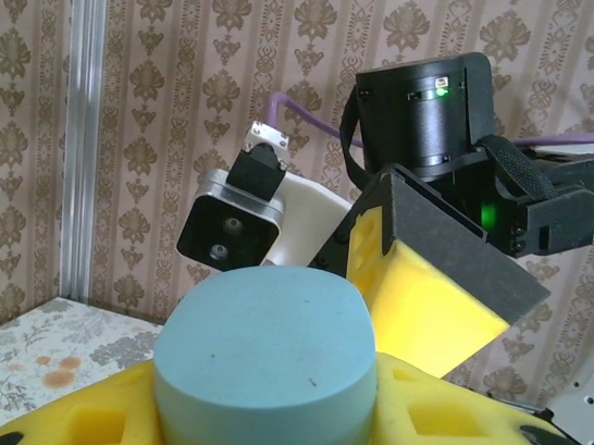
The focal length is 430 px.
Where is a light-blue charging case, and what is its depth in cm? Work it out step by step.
Position in the image: (265, 356)
Edge pixels: (155, 376), (375, 376)
Apparent size = 375 - 155 = 220 px
True size ≈ 3.5 cm
Depth = focal length * true size / apparent size = 430 * 3.5 / 220 = 6.8 cm
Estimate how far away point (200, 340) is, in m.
0.072
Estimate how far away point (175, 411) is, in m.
0.064
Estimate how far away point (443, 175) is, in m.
0.228
